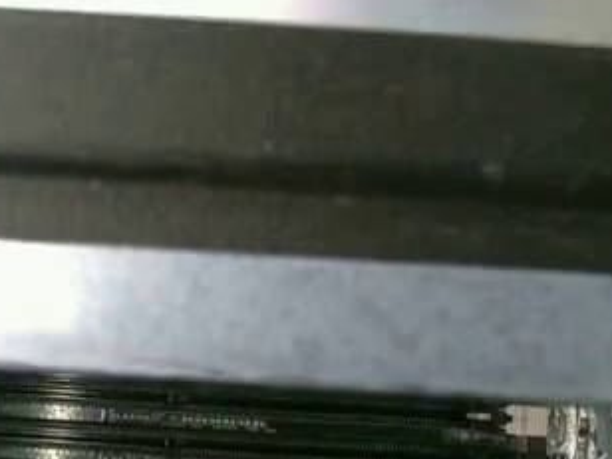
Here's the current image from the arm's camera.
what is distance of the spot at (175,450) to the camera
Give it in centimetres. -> 18.0 cm, roughly.
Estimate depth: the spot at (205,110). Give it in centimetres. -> 4.0 cm or so.
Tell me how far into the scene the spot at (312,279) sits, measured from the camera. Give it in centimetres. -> Somewhere near 4.0 cm.
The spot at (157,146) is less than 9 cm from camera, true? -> yep
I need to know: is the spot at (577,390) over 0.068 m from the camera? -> nope
